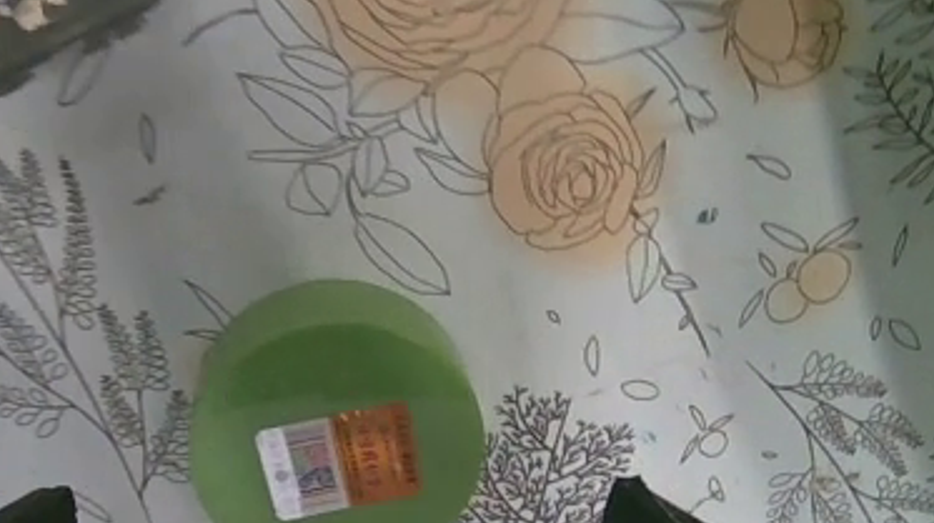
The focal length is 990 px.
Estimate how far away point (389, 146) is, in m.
0.16
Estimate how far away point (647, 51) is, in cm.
15.5
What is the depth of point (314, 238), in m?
0.17
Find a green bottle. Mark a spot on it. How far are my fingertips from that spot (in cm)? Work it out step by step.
Where the fingertips would meet: pixel (339, 508), depth ≈ 14.9 cm
Green bottle: pixel (339, 444), depth ≈ 16.1 cm
Forward = object depth - fingertip depth = 16.1 - 14.9 = 1.2 cm
Right of the fingertips ≈ 0.0 cm
Down from the fingertips ≈ -0.9 cm
Distance = √(forward² + right² + down²) = √(1.2² + 0.0² + (-0.9)²) = 1.5 cm
